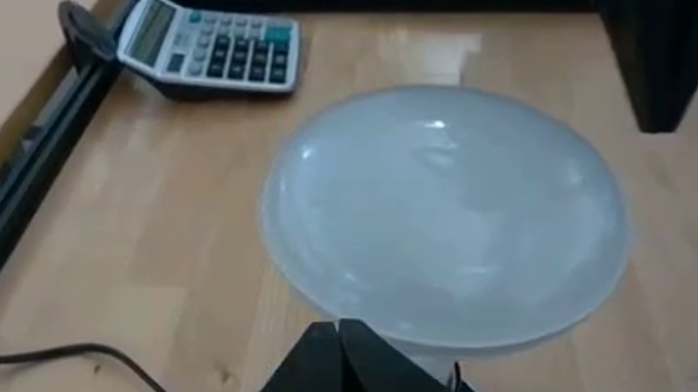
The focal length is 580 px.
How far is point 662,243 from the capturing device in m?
0.37

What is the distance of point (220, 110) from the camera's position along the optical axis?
1.529ft

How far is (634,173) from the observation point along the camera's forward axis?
417 mm

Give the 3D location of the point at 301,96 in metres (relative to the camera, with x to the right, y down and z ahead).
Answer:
(-0.040, -0.080, 0.481)

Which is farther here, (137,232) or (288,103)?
(288,103)

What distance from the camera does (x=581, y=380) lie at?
0.980 feet

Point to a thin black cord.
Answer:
[47,356]

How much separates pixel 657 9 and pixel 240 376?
23.7 cm

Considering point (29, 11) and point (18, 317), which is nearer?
point (18, 317)

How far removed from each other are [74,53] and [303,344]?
1.712 feet

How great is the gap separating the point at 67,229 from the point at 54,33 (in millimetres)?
283

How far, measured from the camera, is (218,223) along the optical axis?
37.4 centimetres

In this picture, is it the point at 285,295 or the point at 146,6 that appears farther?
the point at 146,6

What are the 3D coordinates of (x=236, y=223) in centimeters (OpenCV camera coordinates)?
(-7.4, 1.8, 37.4)

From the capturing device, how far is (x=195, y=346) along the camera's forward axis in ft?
1.00

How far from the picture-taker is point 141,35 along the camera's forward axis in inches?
18.69

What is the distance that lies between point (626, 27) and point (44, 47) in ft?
1.66

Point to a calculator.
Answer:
[209,51]

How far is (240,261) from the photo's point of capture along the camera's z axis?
1.150 ft
